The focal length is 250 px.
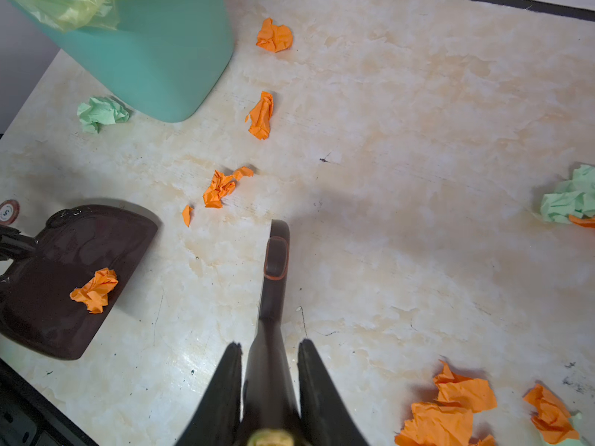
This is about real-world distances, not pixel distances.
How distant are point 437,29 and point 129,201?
19.69 inches

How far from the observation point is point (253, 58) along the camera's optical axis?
14.93 inches

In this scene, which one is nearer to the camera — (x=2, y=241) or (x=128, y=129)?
(x=2, y=241)

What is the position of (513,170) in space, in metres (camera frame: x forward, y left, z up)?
(0.323, -0.250, 0.059)

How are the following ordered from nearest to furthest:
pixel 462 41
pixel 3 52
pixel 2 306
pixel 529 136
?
pixel 2 306
pixel 529 136
pixel 462 41
pixel 3 52

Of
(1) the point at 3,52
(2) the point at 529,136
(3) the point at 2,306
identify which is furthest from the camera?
(1) the point at 3,52

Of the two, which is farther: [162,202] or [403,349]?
[162,202]

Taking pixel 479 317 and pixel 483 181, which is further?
pixel 483 181

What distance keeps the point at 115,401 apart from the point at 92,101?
393 mm

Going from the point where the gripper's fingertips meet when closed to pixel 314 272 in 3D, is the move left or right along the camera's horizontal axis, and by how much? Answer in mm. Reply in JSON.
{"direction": "right", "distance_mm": 30}

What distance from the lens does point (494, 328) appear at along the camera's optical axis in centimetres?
29.0

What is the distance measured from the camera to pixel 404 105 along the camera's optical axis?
1.141 feet

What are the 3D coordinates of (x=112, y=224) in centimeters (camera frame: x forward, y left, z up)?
(31.8, 25.5, -0.2)

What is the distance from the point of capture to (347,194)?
1.071 ft

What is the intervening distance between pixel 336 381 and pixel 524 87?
406 mm

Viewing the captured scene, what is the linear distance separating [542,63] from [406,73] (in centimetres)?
16.0

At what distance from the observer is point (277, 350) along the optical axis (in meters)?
0.091

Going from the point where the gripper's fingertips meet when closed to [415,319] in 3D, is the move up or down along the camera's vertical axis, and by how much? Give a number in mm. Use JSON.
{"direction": "down", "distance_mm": 51}

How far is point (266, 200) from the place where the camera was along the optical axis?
1.084ft

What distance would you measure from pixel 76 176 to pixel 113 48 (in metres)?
0.232

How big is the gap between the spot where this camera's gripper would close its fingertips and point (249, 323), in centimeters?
22.1

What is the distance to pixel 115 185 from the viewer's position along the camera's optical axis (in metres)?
0.347

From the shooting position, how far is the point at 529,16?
36.5 cm

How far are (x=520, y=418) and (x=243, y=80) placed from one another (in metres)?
0.491

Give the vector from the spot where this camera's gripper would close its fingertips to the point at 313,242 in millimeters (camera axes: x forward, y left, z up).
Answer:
(221, -29, 25)

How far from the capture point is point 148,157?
354 millimetres

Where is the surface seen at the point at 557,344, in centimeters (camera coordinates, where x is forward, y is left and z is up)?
(28.6, -25.4, -11.2)
